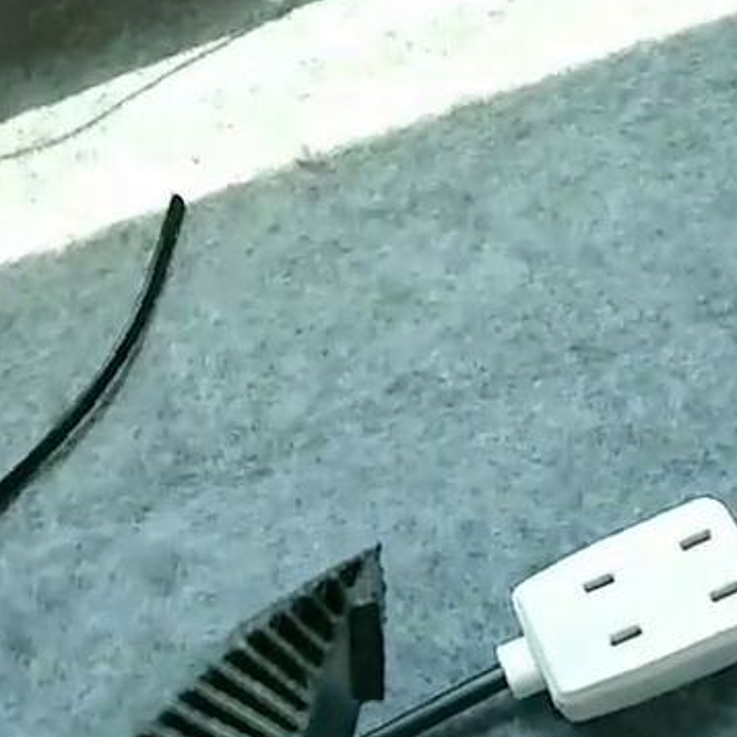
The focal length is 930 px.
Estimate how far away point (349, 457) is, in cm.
24.2
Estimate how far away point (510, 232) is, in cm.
26.5
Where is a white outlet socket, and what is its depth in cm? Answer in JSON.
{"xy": [651, 605], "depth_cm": 18.8}
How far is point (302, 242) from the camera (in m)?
0.282
